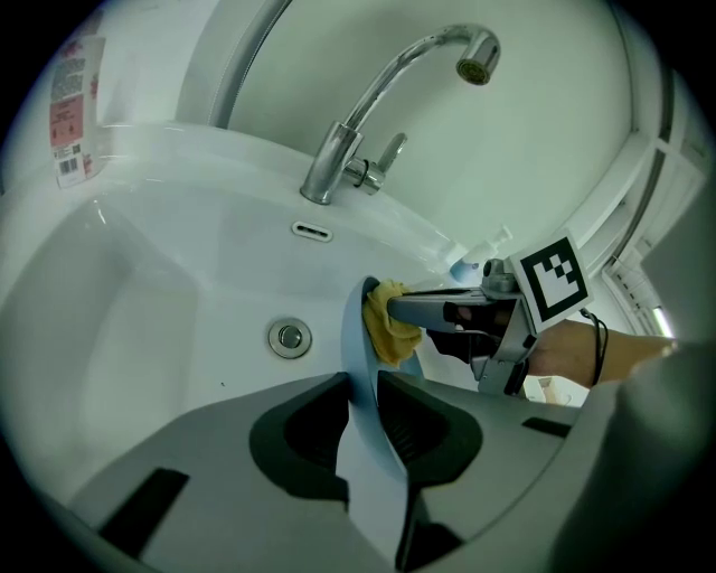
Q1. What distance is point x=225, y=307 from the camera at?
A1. 19.7 centimeters.

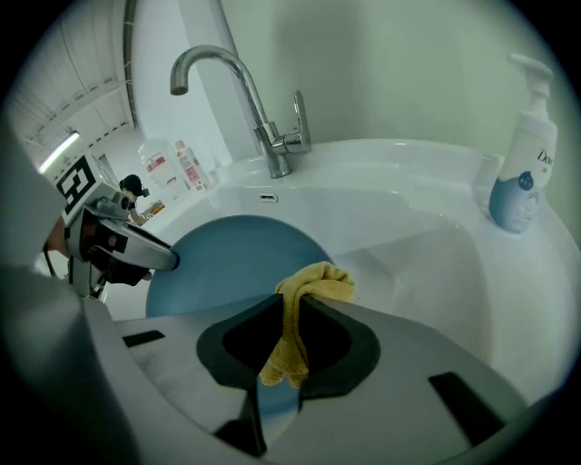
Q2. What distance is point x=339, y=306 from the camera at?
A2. 8.0 centimeters.

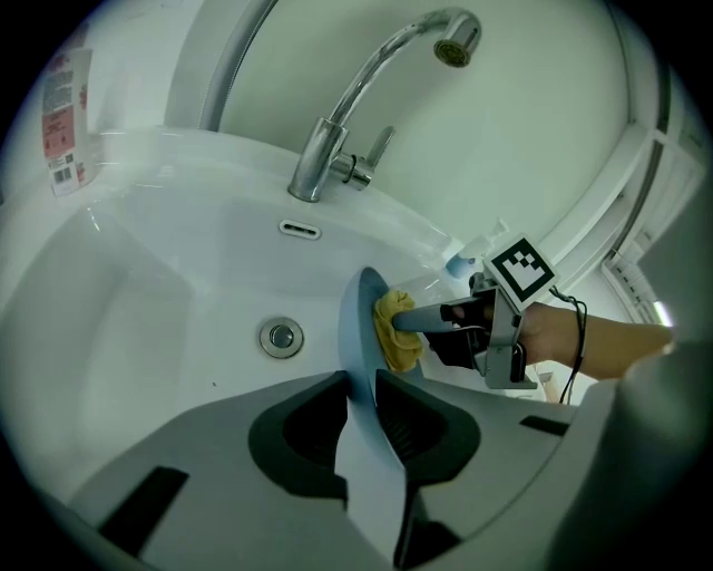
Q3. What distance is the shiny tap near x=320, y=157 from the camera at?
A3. 17.4 centimeters.

